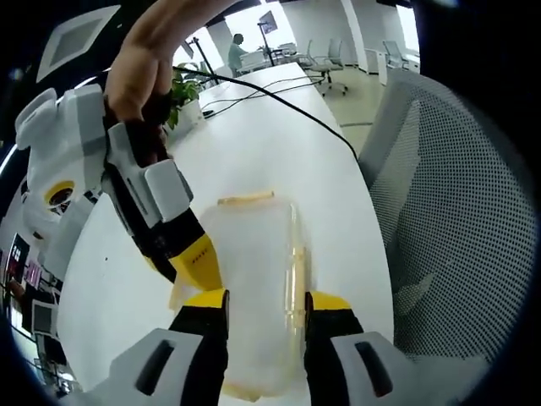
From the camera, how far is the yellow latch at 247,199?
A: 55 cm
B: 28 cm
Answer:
B: 28 cm
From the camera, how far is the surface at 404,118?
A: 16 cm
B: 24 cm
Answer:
A: 16 cm
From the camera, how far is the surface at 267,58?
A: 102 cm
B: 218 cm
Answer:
B: 218 cm
